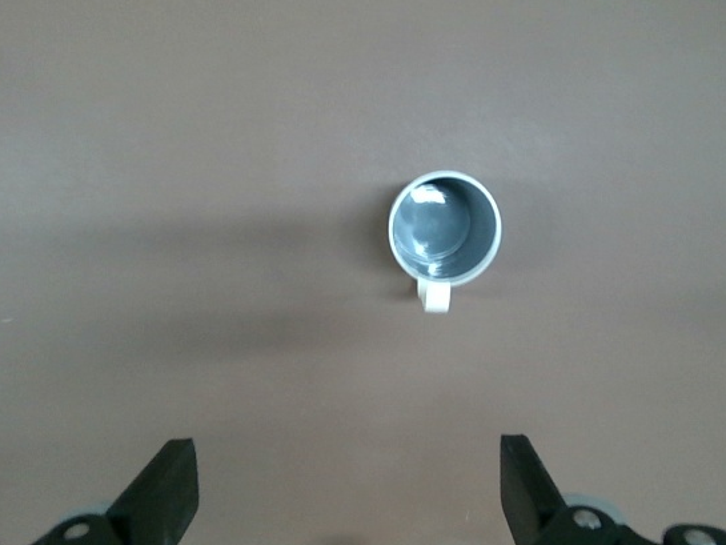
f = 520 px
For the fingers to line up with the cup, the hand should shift 2.6 inches to the right.
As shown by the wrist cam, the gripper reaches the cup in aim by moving up.
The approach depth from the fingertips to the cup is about 12.0 inches.
